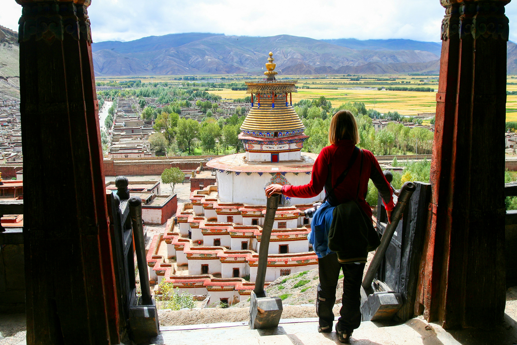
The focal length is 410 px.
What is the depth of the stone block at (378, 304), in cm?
343.2
